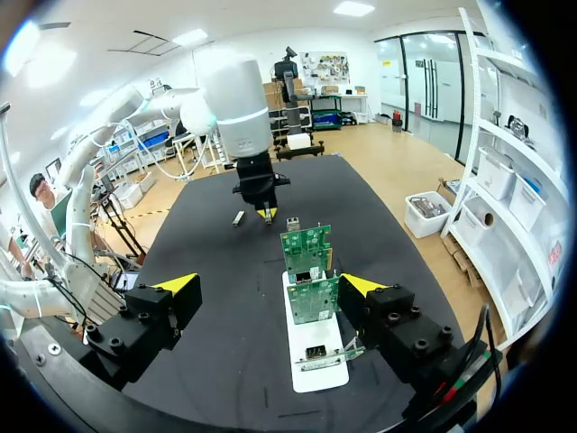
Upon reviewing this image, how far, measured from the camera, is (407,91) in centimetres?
268.3

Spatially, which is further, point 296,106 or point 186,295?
point 296,106

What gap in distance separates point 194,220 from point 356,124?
4.04 metres

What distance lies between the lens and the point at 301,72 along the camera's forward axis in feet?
9.49

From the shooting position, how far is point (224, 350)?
0.787 ft

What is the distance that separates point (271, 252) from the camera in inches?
15.95

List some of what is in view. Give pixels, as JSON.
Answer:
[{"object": "stand", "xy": [318, 368]}, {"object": "boards", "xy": [311, 270]}]

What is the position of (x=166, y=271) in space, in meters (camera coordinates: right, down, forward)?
(-0.269, 0.151, 0.392)

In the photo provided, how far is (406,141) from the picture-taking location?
2.67 meters

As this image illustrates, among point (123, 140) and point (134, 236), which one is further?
point (123, 140)

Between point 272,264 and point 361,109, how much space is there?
4.20 m

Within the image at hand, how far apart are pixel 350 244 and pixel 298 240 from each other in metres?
0.20

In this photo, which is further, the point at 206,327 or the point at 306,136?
the point at 306,136

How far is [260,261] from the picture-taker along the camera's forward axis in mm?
390

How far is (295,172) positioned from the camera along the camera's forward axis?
26.46 inches

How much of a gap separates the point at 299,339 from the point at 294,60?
3.91 meters

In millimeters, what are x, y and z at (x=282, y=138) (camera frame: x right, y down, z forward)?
(93, -1057, 2671)

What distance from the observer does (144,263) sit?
0.42m
